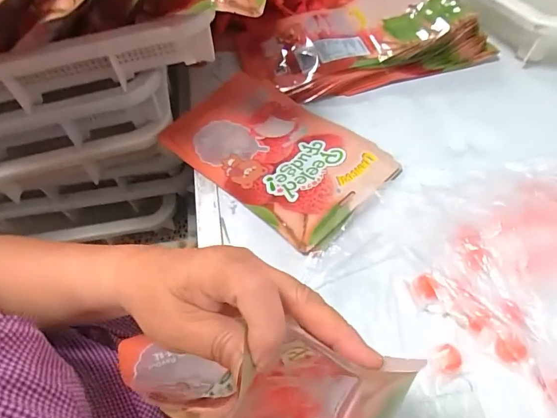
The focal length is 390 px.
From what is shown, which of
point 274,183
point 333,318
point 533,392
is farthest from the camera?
point 274,183

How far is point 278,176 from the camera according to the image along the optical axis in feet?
1.452

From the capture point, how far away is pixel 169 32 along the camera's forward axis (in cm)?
37.5

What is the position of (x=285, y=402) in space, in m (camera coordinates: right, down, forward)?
(0.004, 0.107, 0.220)

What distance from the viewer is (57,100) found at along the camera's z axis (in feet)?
1.378

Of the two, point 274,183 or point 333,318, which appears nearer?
point 333,318

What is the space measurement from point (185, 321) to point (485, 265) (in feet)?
0.755

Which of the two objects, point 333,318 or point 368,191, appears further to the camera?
point 368,191

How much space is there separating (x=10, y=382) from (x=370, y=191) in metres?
0.328

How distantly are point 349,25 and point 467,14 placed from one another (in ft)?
0.498

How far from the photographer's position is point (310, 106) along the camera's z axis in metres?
0.520

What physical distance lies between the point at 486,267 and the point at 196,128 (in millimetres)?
330

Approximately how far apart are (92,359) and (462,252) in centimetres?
31.9

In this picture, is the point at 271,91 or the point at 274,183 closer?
the point at 274,183

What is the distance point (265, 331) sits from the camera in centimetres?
17.1

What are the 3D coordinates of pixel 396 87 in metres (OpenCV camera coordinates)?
(0.158, -0.163, 0.529)

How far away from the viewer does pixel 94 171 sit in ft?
1.704

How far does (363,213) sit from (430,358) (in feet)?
0.486

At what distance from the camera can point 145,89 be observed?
422 mm

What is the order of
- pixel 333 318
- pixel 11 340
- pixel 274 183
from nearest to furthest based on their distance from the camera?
pixel 333 318 < pixel 11 340 < pixel 274 183

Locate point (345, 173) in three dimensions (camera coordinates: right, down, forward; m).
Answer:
(0.073, -0.039, 0.430)

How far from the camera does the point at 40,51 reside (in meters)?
0.355

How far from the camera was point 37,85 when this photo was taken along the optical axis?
40.7 centimetres
